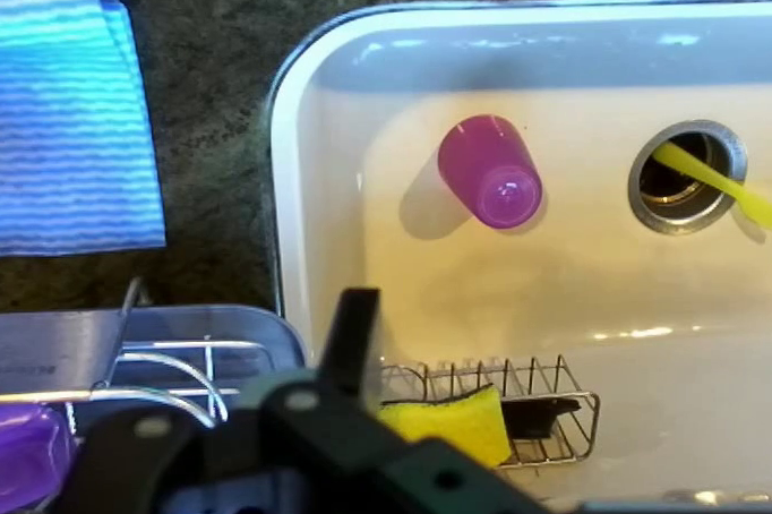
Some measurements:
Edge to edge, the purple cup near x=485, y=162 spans 72 mm.
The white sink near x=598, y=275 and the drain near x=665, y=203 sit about 92 mm from each other.
